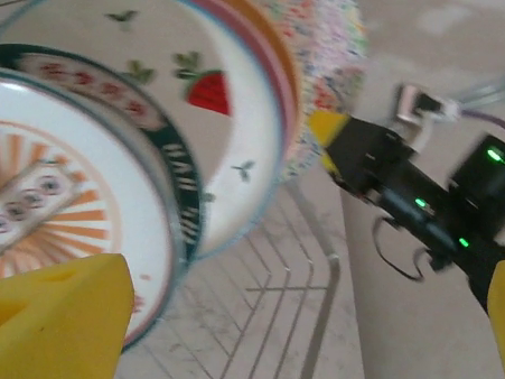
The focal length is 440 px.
To set a sponge in the opposite half of the image from the part of the strawberry plate at pixel <174, 66>, should the robot put it in the left or right half? -> Right.
To group a napkin with the strawberry plate at pixel <174, 66>, which side of the photo, right or left, should it be placed on? -> Left.
